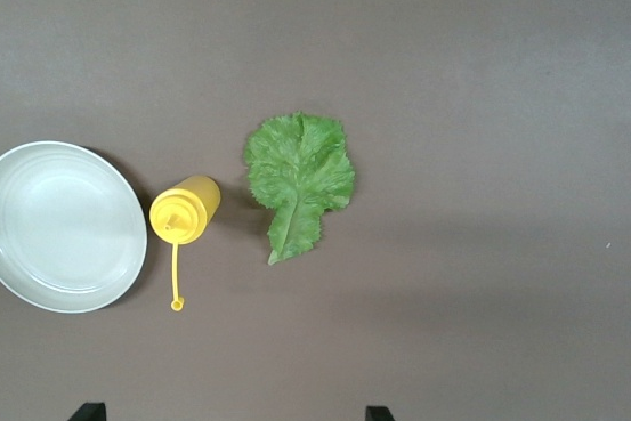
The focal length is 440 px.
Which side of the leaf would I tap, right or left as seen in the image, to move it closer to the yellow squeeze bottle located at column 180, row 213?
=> Right
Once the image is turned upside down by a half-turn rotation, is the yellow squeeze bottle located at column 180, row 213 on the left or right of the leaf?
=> Right
